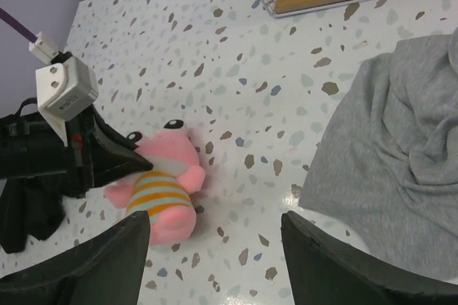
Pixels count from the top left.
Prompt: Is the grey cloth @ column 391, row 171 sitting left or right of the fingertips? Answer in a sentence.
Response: To grasp the grey cloth @ column 391, row 171, the jaws have to slide right.

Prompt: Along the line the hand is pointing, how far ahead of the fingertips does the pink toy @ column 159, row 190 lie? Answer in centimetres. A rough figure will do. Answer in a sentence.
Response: The approach depth from the fingertips to the pink toy @ column 159, row 190 is about 15 cm.

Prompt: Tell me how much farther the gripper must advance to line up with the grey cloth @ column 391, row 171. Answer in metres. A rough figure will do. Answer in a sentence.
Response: The approach depth from the fingertips to the grey cloth @ column 391, row 171 is about 0.11 m.

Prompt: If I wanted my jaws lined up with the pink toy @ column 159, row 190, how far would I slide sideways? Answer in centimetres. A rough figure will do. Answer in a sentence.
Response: The arm's lateral step to align the jaws with the pink toy @ column 159, row 190 is 7 cm left.

